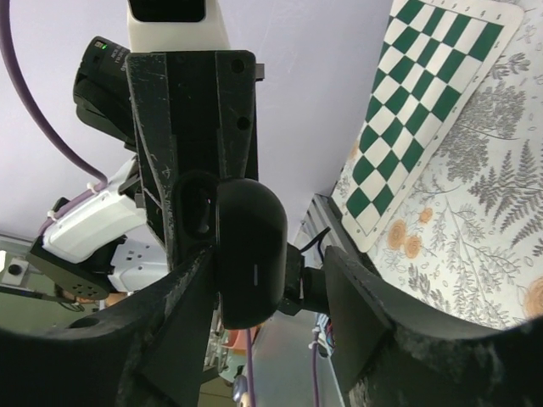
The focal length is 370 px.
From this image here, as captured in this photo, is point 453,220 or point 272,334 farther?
point 272,334

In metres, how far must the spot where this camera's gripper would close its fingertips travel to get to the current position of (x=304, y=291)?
0.36

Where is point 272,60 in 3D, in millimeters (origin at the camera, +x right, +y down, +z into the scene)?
(2, -267, 686)

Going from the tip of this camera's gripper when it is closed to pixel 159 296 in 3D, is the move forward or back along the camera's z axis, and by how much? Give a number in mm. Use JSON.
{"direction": "back", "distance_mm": 58}

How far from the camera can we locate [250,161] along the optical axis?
23.0 cm

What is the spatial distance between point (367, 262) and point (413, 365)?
481 mm

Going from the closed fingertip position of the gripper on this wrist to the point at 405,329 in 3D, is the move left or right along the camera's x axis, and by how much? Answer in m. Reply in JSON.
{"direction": "right", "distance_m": 0.024}

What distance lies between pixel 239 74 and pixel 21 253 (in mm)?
831

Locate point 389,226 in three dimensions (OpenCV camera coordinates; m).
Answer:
(0.155, 0.031, 0.485)

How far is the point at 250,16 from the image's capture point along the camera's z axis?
2.141 ft

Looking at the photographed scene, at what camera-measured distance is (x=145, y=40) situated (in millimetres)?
211

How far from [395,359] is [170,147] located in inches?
6.21

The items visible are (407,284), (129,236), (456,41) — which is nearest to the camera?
(407,284)

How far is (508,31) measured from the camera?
0.37 metres

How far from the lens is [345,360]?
101 mm

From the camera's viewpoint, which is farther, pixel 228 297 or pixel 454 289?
pixel 454 289

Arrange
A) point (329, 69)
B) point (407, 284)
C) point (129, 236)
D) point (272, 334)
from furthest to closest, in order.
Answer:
point (272, 334), point (329, 69), point (129, 236), point (407, 284)

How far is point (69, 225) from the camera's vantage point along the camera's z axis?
0.42m

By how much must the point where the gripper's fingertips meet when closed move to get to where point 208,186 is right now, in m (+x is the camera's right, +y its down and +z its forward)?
(-0.025, -0.027, 0.001)

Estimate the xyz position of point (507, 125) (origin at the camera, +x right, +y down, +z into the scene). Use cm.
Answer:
(22.0, -7.3, 33.9)

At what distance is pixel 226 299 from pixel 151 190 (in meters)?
0.11

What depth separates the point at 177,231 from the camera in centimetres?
15.9

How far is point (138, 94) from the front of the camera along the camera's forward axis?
0.634 feet

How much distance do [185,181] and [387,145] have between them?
17.78 inches

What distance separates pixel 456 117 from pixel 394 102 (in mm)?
153

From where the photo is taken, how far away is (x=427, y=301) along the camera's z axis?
0.38 metres

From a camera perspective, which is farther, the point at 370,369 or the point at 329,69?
the point at 329,69
